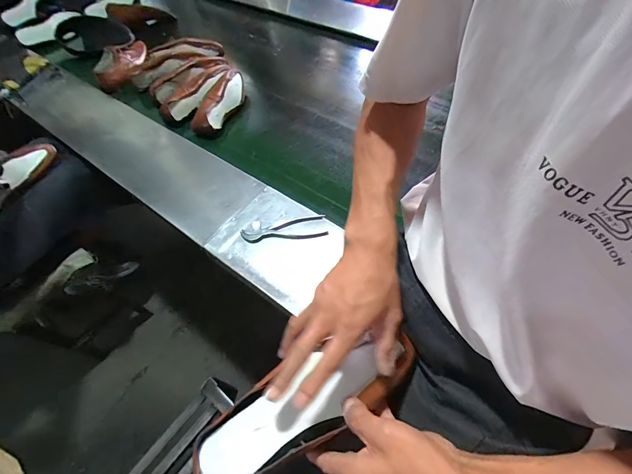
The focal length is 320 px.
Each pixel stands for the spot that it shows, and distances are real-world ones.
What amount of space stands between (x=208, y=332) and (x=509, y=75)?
131.0 centimetres

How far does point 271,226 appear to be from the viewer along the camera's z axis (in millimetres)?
731

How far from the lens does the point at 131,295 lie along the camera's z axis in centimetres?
131.4

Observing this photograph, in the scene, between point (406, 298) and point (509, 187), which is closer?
point (509, 187)

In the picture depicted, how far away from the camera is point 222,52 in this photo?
113.7cm

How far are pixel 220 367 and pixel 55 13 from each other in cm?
160.5

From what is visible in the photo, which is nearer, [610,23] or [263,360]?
[610,23]

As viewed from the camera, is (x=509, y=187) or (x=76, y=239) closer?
(x=509, y=187)

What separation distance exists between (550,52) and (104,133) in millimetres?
1405

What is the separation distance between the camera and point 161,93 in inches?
40.42

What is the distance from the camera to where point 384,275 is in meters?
0.340

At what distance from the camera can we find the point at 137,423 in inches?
47.03

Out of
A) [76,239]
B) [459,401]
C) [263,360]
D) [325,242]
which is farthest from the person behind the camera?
[263,360]

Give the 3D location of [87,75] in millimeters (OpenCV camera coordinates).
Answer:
(-781, -551, 1093)

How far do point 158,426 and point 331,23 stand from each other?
5.630ft

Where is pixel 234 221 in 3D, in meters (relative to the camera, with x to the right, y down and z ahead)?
(-0.193, -0.037, 0.755)

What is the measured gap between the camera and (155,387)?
124.6cm

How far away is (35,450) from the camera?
1.065 metres

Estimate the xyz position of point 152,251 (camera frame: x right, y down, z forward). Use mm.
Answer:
(-663, 61, 1296)

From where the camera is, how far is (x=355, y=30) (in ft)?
4.261

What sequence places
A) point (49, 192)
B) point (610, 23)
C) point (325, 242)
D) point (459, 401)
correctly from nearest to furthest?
point (610, 23)
point (459, 401)
point (325, 242)
point (49, 192)

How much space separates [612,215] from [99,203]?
1.229m

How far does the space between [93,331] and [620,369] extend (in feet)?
4.910
